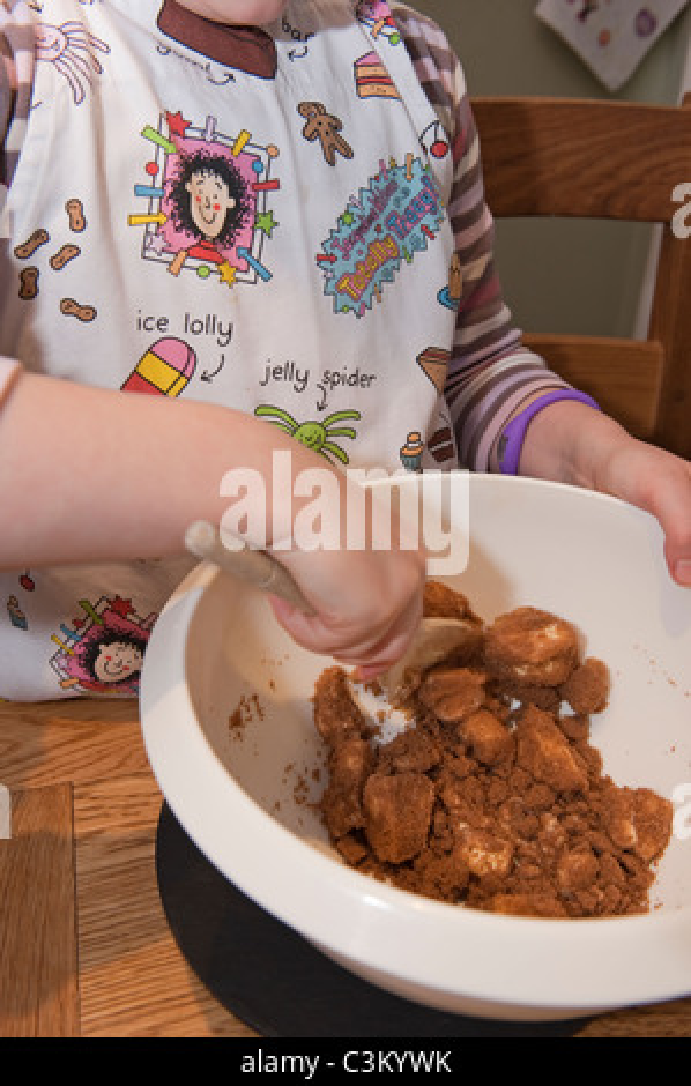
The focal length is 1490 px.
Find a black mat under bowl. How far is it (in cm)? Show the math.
Pixel: (292, 967)
Edges: (162, 902), (569, 1036)
Size in the image = sqrt((569 - 162)^2 + (1036 - 902)^2) = 428 px
Real size: about 18.7 cm
Distance from the camera = focal length * real size / size in the image = 1490 * 18.7 / 428 = 65.1 cm
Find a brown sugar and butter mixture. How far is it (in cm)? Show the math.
Pixel: (491, 782)
Edges: (315, 689), (652, 865)
Size in the image = sqrt((652 - 315)^2 + (865 - 689)^2) = 380 px
Real size: about 18.3 cm
Distance from the camera = focal length * real size / size in the image = 1490 * 18.3 / 380 = 71.8 cm
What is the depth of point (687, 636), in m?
0.741
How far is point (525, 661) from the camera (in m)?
0.747
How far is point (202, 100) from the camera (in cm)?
77.3
